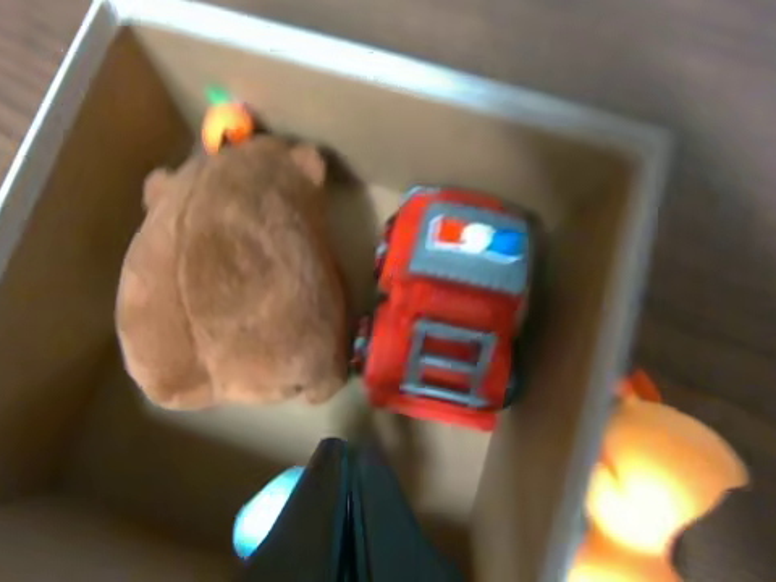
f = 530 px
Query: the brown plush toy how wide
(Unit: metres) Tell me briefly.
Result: roughly 0.073 metres
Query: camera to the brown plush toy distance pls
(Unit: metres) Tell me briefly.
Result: Depth: 0.162 metres.
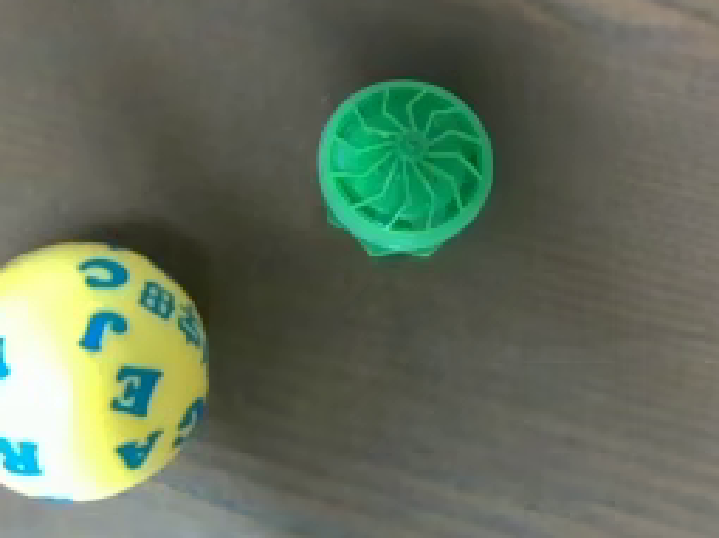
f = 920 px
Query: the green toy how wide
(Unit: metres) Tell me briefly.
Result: roughly 0.050 metres
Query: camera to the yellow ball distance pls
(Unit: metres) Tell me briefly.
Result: Depth: 0.210 metres.
